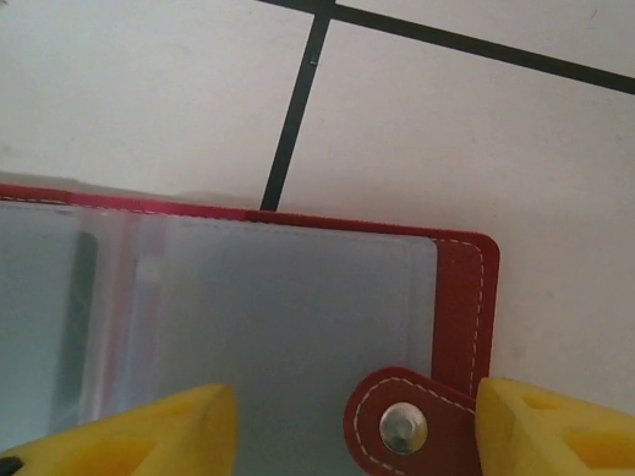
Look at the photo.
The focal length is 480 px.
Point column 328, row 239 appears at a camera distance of 0.108m.
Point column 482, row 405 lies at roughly 0.087m from the camera.
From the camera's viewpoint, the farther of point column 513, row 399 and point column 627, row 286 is point column 627, row 286.
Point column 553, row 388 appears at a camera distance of 0.108m.
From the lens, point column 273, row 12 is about 0.117m away.
